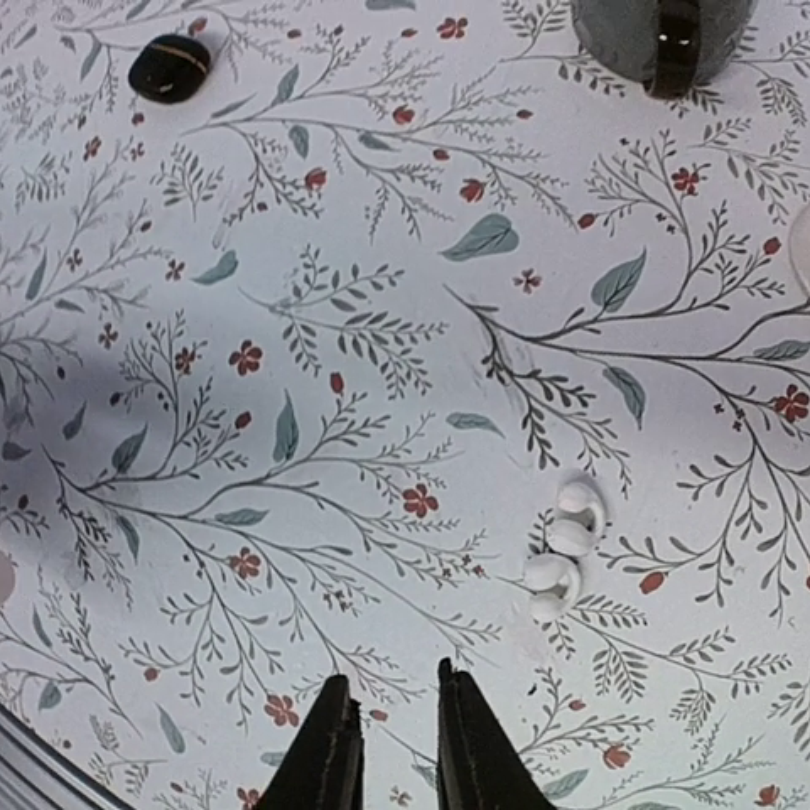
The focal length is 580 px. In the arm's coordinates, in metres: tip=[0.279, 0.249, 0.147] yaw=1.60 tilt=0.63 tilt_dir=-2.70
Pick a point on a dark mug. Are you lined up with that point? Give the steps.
Dark mug: pixel (667, 46)
Spot straight below the gripper: (492, 569)
Gap right in the image ≈ 0.082 m
Gap up in the image ≈ 0.178 m
Image right, in the arm's axes = (cos(yaw), sin(yaw)) = (cos(1.60), sin(1.60)) = (-0.029, 1.000)
Image up, in the arm's axes = (-sin(yaw), cos(yaw)) = (-1.000, -0.029)
Move = gap right * image right + gap up * image up = 0.082 * (-0.029, 1.000) + 0.178 * (-1.000, -0.029) = (-0.180, 0.077) m
Goal = tip + move = (0.279, 0.249) + (-0.180, 0.077) = (0.099, 0.326) m
Distance to move = sqrt((-0.180)^2 + 0.077^2) = 0.196 m
Lined up (within 0.02 m)? 0.196 >= 0.02, so no
